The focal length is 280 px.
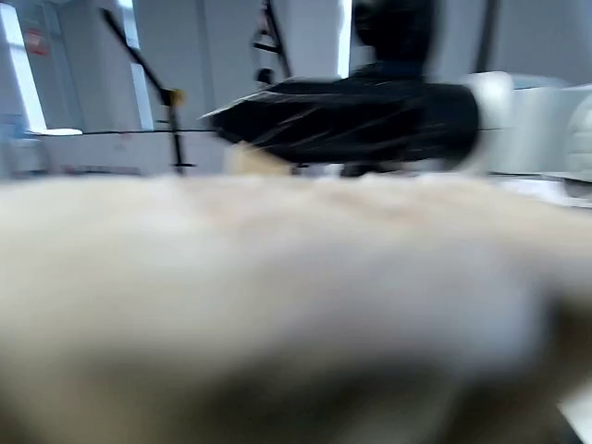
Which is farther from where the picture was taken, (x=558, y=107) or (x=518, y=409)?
(x=558, y=107)

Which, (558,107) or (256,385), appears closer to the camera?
(256,385)

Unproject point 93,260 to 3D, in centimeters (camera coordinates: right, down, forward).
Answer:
(-4.2, 0.4, 5.9)

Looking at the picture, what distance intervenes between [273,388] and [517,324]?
0.168 feet

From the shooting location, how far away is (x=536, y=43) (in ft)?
5.166

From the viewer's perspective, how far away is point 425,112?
0.133 m

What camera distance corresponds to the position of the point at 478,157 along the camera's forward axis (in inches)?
6.03

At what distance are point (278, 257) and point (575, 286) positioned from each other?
0.064 meters

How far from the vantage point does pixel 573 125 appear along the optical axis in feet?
0.472

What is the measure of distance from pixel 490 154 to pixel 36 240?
193 millimetres

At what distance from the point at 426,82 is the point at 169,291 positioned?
0.147 metres

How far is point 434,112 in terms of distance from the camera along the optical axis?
13.5cm

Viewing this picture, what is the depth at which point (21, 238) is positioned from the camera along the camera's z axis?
0.205 ft

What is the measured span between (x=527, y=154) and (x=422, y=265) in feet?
0.465

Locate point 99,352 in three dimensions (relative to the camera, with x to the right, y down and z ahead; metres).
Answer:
(-0.035, 0.020, 0.050)

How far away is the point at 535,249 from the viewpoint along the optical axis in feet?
0.205

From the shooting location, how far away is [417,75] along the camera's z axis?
0.445ft

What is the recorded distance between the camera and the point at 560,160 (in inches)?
5.84

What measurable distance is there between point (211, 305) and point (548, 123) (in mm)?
189

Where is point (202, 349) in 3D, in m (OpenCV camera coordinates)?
(-0.017, 0.020, 0.051)

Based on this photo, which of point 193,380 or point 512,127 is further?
point 512,127
